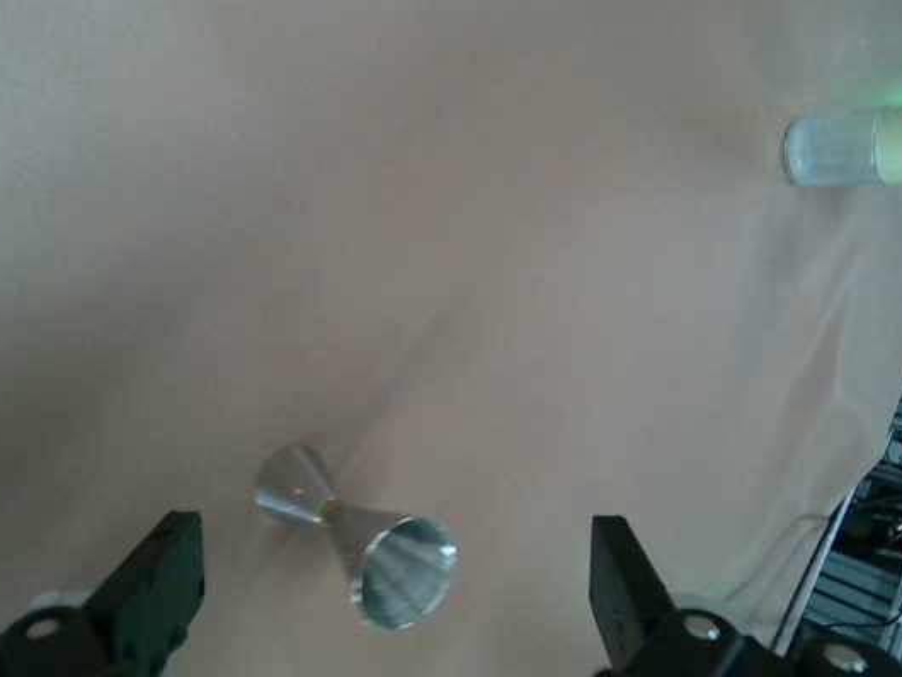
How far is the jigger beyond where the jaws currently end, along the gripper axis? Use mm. That'd be 115 millimetres.
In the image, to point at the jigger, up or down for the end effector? In the picture, down.
